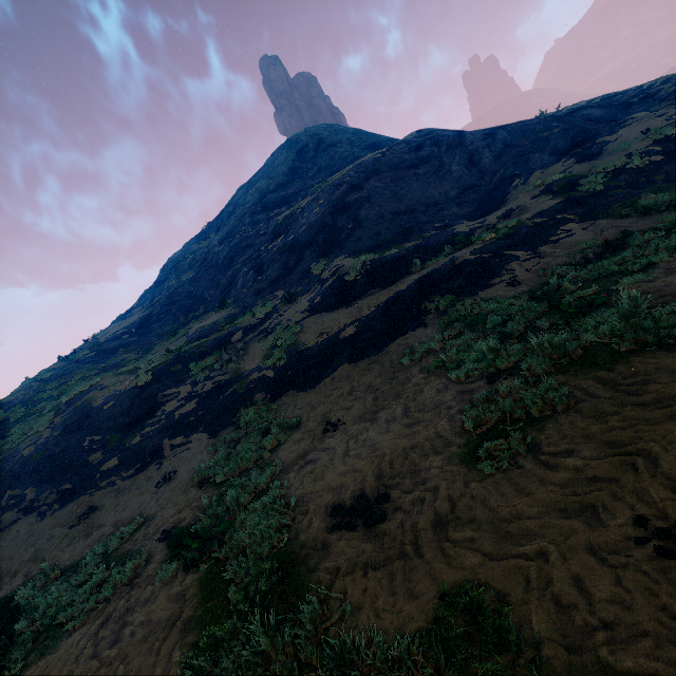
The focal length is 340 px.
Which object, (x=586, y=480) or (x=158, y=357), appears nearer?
(x=586, y=480)

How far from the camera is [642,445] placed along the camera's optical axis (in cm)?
307

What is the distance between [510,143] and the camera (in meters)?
21.5

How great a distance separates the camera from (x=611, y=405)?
3787 mm

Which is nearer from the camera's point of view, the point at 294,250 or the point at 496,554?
the point at 496,554

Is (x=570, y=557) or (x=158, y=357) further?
(x=158, y=357)

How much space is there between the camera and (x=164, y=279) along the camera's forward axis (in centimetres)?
3584

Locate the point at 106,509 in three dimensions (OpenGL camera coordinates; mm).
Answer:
(-6688, -4951, -9750)

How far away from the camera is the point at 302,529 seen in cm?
448

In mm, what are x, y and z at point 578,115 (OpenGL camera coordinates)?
(14663, 13567, -20625)

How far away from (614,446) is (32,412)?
25151 millimetres

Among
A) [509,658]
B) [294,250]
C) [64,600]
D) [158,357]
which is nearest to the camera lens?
[509,658]

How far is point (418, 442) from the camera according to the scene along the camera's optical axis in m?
5.11

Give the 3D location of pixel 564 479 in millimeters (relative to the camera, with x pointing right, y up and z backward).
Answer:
(2133, -1327, -3182)

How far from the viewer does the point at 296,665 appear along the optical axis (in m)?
2.66

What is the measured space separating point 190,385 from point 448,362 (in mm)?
10665

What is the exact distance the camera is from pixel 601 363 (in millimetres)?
4617

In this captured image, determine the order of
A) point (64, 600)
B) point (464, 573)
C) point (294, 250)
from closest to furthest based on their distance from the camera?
point (464, 573) < point (64, 600) < point (294, 250)

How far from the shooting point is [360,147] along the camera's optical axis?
1364 inches

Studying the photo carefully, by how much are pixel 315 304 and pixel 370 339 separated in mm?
4609

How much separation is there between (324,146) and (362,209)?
21293mm

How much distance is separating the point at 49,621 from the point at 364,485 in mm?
5790

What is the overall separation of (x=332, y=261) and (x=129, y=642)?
1553 cm
